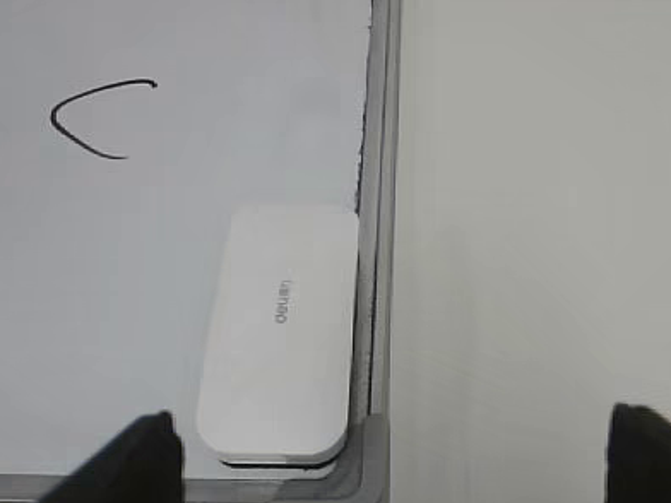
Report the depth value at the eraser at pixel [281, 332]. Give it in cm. Close to 35.4 cm.
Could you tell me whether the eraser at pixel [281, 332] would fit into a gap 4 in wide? yes
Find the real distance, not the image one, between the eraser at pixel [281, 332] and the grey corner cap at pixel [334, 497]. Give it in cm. About 7.2 cm, straight-line.
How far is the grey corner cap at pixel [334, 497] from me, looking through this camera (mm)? I'd say 329 mm.
